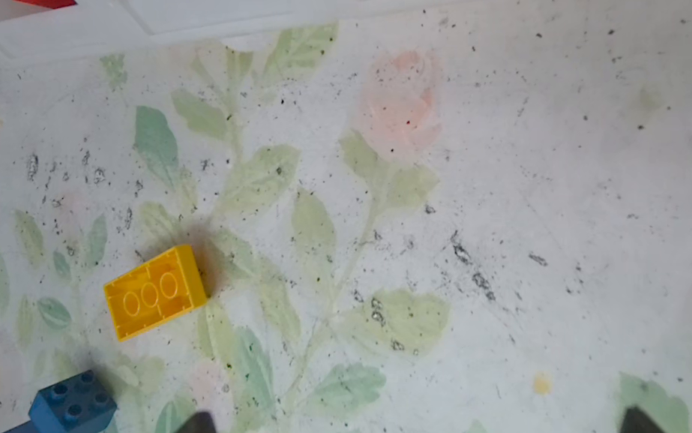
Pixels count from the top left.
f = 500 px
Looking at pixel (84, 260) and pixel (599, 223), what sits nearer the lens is pixel (599, 223).
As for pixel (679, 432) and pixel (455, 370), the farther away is pixel (455, 370).
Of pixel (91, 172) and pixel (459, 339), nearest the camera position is pixel (459, 339).
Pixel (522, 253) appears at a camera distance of 206 mm.
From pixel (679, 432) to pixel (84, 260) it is 346 mm.
